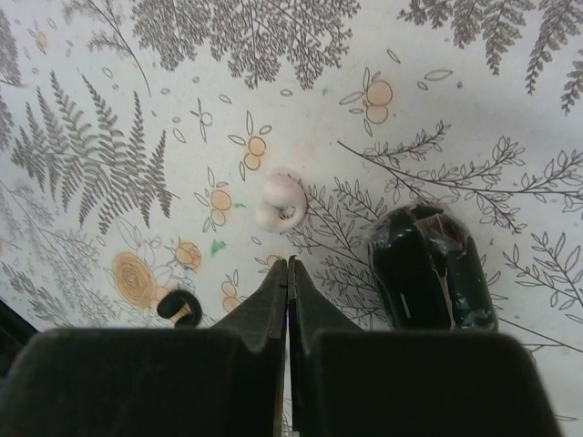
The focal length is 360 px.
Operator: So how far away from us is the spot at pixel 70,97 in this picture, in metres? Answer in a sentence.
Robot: In this image, the depth of the spot at pixel 70,97 is roughly 0.220 metres.
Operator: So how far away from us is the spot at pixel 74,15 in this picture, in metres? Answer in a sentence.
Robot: In this image, the depth of the spot at pixel 74,15 is roughly 0.201 metres.
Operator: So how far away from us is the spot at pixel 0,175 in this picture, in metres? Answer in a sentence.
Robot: In this image, the depth of the spot at pixel 0,175 is roughly 0.278 metres.
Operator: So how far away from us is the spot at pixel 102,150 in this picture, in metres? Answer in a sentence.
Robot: In this image, the depth of the spot at pixel 102,150 is roughly 0.219 metres.
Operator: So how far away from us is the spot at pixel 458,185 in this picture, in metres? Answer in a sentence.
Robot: In this image, the depth of the spot at pixel 458,185 is roughly 0.136 metres.
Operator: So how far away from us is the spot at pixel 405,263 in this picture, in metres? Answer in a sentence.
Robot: In this image, the depth of the spot at pixel 405,263 is roughly 0.128 metres.
